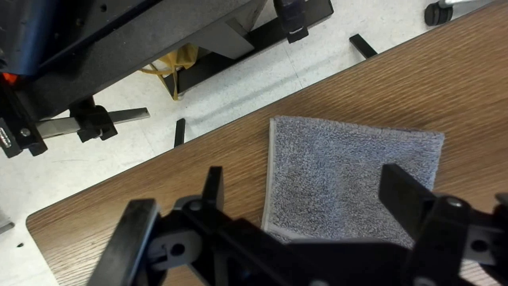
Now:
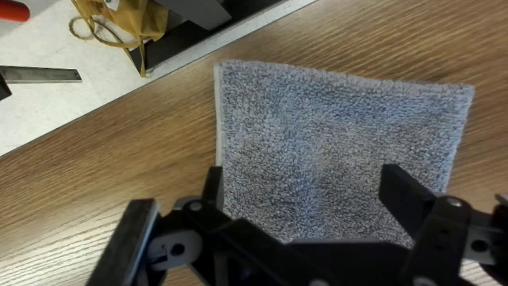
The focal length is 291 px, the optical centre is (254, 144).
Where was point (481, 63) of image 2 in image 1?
[451, 115]
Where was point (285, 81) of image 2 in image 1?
[317, 130]
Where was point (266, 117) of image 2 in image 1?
[305, 153]
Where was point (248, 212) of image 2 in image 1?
[291, 218]
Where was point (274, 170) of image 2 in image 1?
[310, 189]
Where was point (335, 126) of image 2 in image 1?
[351, 159]
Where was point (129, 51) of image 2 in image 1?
[163, 78]
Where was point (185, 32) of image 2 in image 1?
[213, 60]
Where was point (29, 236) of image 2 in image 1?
hidden
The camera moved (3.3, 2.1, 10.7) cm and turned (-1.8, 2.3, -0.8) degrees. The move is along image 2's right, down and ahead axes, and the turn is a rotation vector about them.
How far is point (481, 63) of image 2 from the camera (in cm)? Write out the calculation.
In image 1: (451, 115)
Lens distortion: small
With the camera's turn undone = (451, 115) rotated by (1.8, -2.3, 0.8) degrees = (435, 109)
Shift in x = 435 - 481 = -46 px
Pixels from centre = 435 - 254 = 181 px
Depth = (focal length * move right - pixels from centre * move ahead) / shift = (291 * 3.3 - 181 * 10.7) / (-46) = (960.3 - 1936.7) / (-46) = -976.4 / (-46) = 21.2 cm
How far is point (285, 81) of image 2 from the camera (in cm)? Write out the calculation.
In image 1: (317, 130)
Lens distortion: small
With the camera's turn undone = (317, 130) rotated by (1.8, -2.3, 0.8) degrees = (305, 122)
Shift in y = 122 - 81 = 41 px
Pixels from centre = 122 - 144 = -22 px
Depth = (focal length * move down - pixels from centre * move ahead) / shift = (291 * 2.1 - (-22) * 10.7) / 41 = (611.1 - (-235.4)) / 41 = 846.5 / 41 = 20.6 cm
